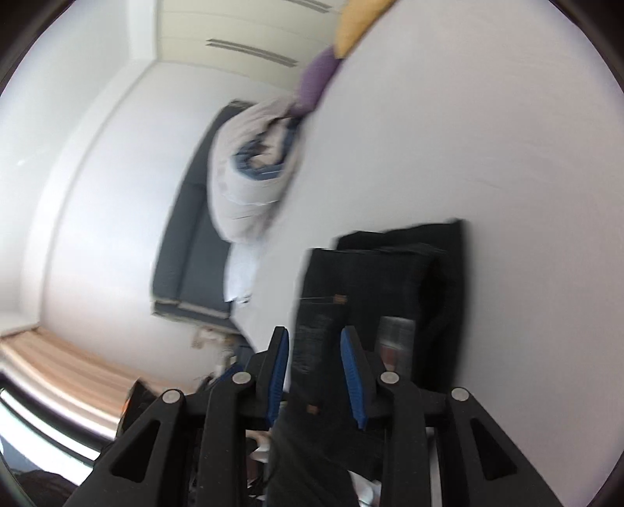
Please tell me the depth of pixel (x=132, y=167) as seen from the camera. 155.0 centimetres or so.
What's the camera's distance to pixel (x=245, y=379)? I'd say 7.3 centimetres.
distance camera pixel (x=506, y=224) 10.9 centimetres, roughly.
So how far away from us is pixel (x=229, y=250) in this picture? Pixel (x=229, y=250) sits about 159.3 centimetres away.
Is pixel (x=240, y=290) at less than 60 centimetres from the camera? no
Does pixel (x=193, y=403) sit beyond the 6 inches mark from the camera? no
